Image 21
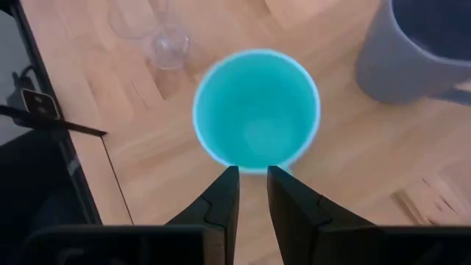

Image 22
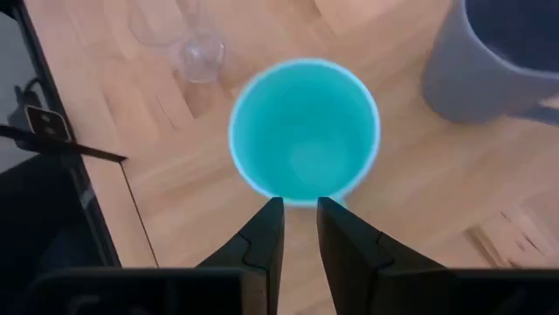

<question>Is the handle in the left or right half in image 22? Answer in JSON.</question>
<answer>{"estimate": "right"}</answer>
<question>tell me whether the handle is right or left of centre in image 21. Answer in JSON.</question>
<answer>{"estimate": "right"}</answer>
